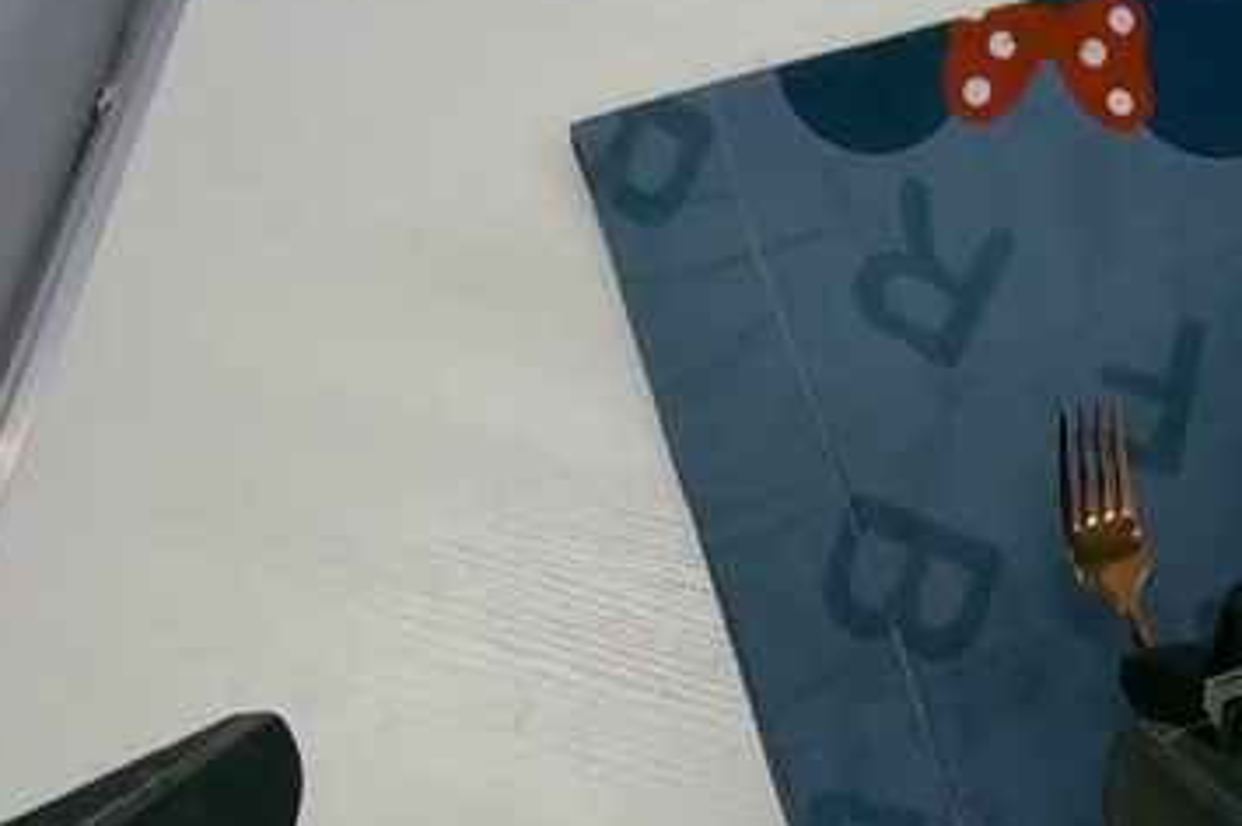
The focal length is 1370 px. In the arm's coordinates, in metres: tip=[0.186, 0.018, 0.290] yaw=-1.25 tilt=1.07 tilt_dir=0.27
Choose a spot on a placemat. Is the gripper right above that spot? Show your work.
Placemat: pixel (911, 246)
Going straight down, the gripper lands at: (652, 804)
Offset right in the image ≈ 0.083 m
Offset up in the image ≈ 0.187 m
Image right, in the arm's axes = (cos(yaw), sin(yaw)) = (cos(-1.25), sin(-1.25)) = (0.315, -0.949)
Image up, in the arm's axes = (-sin(yaw), cos(yaw)) = (0.949, 0.315)
Move = offset right × image right + offset up × image up = 0.083 × (0.315, -0.949) + 0.187 × (0.949, 0.315) = (0.204, -0.020) m
Goal = tip + move = (0.186, 0.018) + (0.204, -0.020) = (0.390, -0.002) m
Distance to move = √(0.204² + (-0.020)²) = 0.205 m
Lined up (within 0.02 m)? 0.205 ≥ 0.02, so no
